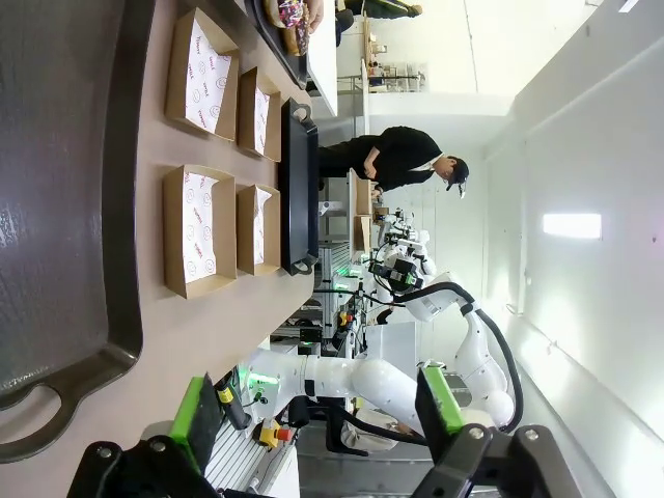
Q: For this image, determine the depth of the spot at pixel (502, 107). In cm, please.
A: 396.1 centimeters
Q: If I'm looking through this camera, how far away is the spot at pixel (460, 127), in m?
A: 4.222 meters
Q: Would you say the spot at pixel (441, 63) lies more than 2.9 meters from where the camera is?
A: yes
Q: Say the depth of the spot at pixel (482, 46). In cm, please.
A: 393.2 centimeters
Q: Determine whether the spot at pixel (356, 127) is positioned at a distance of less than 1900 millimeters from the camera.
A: no
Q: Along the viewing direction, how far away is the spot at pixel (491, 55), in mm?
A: 3921 millimeters
